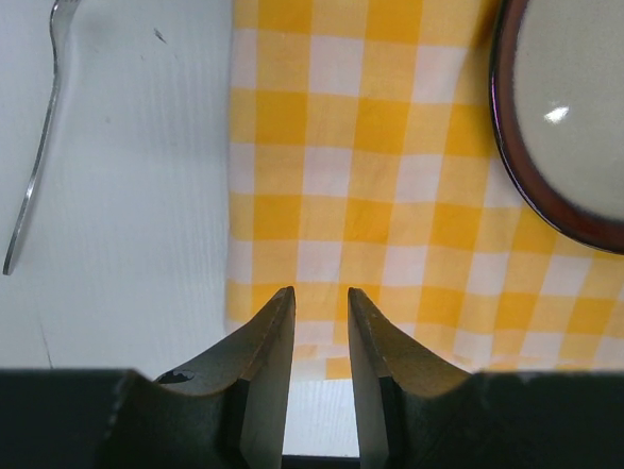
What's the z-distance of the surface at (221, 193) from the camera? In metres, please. 0.225 metres
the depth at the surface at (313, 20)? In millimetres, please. 190 millimetres
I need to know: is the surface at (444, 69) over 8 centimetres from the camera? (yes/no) yes
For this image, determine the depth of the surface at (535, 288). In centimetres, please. 24.0 centimetres
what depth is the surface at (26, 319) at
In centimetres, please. 25.4 centimetres
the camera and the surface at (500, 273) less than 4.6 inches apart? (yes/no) no
